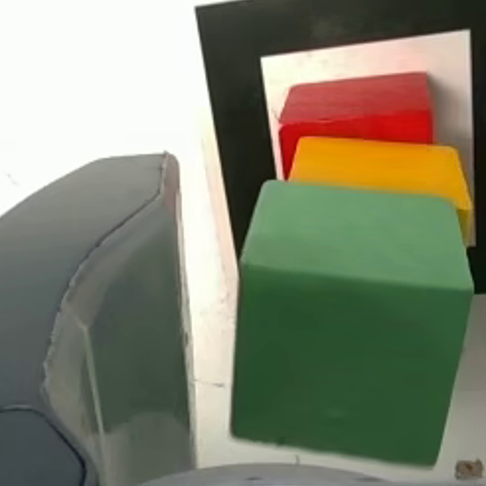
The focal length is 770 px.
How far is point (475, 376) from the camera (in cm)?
27.2
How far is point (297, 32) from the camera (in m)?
0.23
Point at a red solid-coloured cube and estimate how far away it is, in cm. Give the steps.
Location: (382, 105)
Edge pixels: (279, 134), (429, 106)
Size in the image = √((429 − 279)² + (134 − 106)²) = 153 px
Real size ≈ 3.9 cm
Distance from the camera = focal length × real size ÷ size in the image = 770 × 3.9 ÷ 153 = 19.6 cm
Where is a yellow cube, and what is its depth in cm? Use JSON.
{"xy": [378, 164], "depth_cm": 18.5}
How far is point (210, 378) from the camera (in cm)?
29.7
